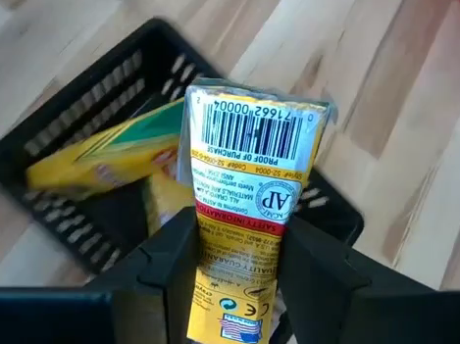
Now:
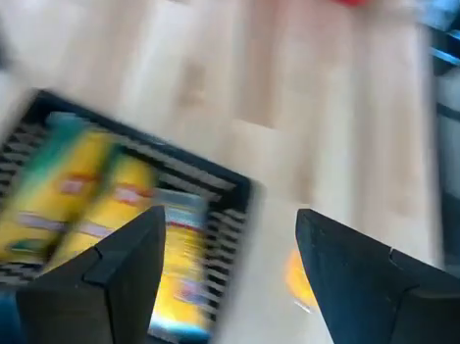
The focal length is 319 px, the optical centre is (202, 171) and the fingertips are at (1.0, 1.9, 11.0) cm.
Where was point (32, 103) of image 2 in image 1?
[149, 29]
